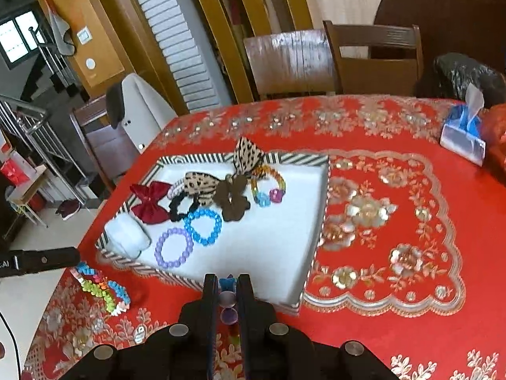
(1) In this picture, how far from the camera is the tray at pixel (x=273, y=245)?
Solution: 29.9 cm
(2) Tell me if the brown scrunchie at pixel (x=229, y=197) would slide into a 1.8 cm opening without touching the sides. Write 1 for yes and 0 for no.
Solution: 0
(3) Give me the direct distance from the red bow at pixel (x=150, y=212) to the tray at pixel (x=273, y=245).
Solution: 20.9 cm
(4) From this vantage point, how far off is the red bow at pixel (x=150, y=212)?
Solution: 39.2 cm
